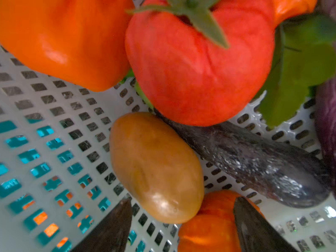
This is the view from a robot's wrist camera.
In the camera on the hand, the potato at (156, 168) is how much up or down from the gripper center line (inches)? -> Up 1.0 inches.
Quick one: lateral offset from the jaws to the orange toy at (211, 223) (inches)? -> Right 0.8 inches.
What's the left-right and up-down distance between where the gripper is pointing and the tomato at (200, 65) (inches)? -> Right 0.3 inches, up 3.2 inches.
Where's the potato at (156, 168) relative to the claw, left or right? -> Left.
